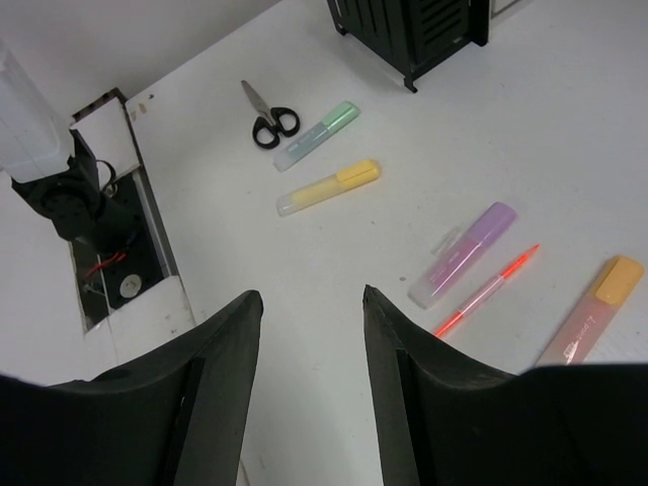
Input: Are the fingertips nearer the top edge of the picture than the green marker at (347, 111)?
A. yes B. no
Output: B
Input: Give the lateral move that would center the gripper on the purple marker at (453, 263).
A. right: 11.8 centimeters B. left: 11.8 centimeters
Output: A
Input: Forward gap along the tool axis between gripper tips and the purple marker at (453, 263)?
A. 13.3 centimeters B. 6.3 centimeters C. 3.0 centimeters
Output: A
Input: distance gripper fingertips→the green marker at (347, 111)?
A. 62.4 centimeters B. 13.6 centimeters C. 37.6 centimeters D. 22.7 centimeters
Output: C
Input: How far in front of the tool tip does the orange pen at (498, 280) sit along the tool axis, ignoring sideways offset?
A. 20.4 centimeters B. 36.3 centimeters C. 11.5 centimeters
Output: C
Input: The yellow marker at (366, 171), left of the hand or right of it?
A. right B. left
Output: A
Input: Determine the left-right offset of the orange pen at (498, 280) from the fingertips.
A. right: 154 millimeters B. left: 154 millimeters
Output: A
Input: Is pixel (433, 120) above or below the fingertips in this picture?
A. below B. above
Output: B
